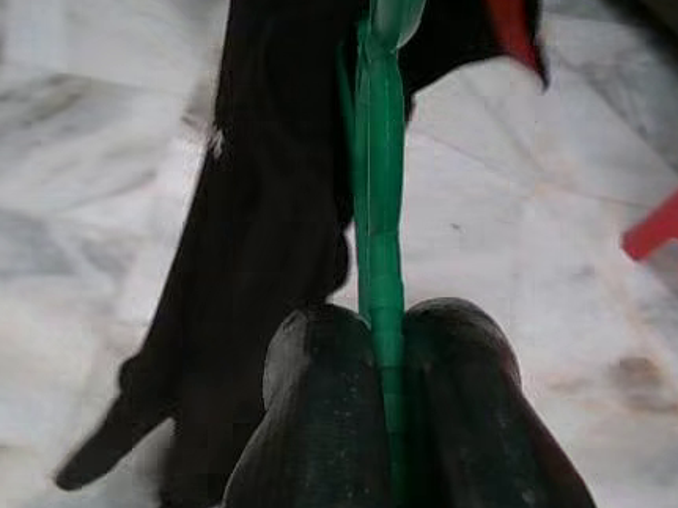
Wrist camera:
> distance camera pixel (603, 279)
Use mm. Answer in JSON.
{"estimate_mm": 1072}
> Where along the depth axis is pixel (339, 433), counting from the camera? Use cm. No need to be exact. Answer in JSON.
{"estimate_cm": 6}
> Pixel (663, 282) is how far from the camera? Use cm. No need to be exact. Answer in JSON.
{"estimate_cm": 109}
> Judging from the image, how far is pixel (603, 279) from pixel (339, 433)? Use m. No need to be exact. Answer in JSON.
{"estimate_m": 1.10}
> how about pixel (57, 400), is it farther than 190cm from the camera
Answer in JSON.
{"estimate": false}
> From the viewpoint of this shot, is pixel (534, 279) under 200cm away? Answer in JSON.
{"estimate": true}
